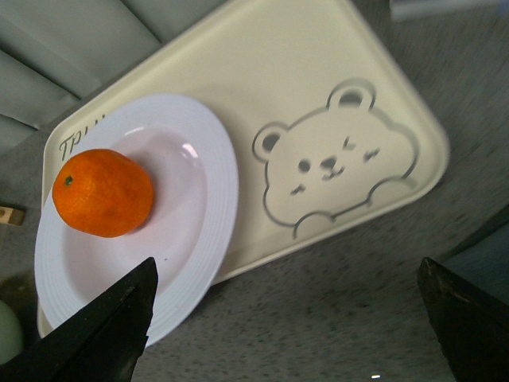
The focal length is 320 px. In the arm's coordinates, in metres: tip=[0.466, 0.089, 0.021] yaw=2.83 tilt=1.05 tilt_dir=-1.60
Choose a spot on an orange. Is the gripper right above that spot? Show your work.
Orange: pixel (103, 191)
Spot straight below the gripper: (349, 310)
Offset right in the image: about -0.160 m
Offset up in the image: about 0.082 m
Image right, in the arm's axes = (cos(yaw), sin(yaw)) = (cos(2.83), sin(2.83)) = (-0.952, 0.307)
Image up, in the arm's axes = (-sin(yaw), cos(yaw)) = (-0.307, -0.952)
Move = offset right * image right + offset up * image up = -0.160 * (-0.952, 0.307) + 0.082 * (-0.307, -0.952) = (0.127, -0.127) m
Goal = tip + move = (0.466, 0.089) + (0.127, -0.127) = (0.593, -0.038) m
Distance to move = sqrt(0.127^2 + (-0.127)^2) = 0.180 m
Lined up (within 0.02 m)? 0.180 >= 0.02, so no
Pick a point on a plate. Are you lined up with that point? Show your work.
Plate: pixel (170, 133)
Spot straight below the gripper: (349, 310)
Offset right in the image: about -0.137 m
Offset up in the image: about 0.154 m
Image right, in the arm's axes = (cos(yaw), sin(yaw)) = (cos(2.83), sin(2.83)) = (-0.952, 0.307)
Image up, in the arm's axes = (-sin(yaw), cos(yaw)) = (-0.307, -0.952)
Move = offset right * image right + offset up * image up = -0.137 * (-0.952, 0.307) + 0.154 * (-0.307, -0.952) = (0.083, -0.189) m
Goal = tip + move = (0.466, 0.089) + (0.083, -0.189) = (0.549, -0.100) m
Distance to move = sqrt(0.083^2 + (-0.189)^2) = 0.206 m
Lined up (within 0.02 m)? 0.206 >= 0.02, so no
